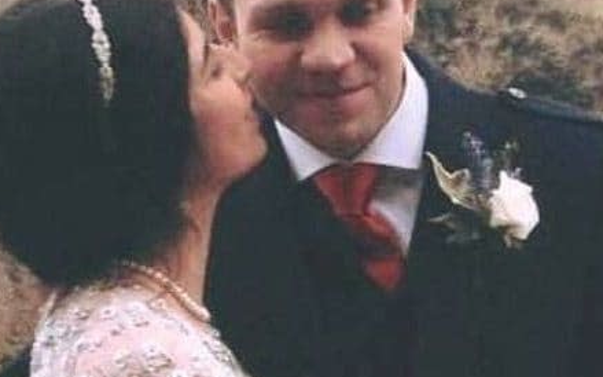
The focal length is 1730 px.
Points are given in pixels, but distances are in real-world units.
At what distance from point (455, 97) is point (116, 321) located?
0.69 meters

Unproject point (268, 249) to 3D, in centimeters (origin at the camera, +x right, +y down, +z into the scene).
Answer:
(-4, 8, 213)

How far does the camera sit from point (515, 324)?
6.81 feet

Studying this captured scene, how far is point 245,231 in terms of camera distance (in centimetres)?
216

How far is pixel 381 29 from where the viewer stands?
206cm

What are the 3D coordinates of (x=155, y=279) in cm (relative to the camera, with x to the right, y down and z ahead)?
(-15, 9, 177)

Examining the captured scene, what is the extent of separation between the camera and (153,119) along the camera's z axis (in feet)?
5.64

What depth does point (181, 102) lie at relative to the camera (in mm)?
1738

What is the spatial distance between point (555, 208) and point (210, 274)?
0.44 m

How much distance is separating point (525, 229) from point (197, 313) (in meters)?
0.48

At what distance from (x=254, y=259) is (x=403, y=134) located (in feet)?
0.80

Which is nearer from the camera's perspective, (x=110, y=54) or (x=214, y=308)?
(x=110, y=54)

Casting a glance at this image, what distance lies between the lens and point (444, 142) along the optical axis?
7.10 feet

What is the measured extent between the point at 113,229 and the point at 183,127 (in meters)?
0.12

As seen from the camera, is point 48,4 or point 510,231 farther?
point 510,231

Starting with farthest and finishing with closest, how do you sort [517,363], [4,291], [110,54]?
[4,291]
[517,363]
[110,54]

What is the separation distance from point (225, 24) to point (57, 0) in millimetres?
417

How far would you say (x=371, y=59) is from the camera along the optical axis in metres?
2.07

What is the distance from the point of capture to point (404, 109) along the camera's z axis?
217cm

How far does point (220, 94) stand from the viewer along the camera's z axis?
1775mm

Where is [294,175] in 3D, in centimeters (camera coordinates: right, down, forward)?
(-1, -2, 217)

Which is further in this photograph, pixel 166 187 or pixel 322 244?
pixel 322 244

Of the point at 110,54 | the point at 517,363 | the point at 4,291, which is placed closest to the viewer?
the point at 110,54
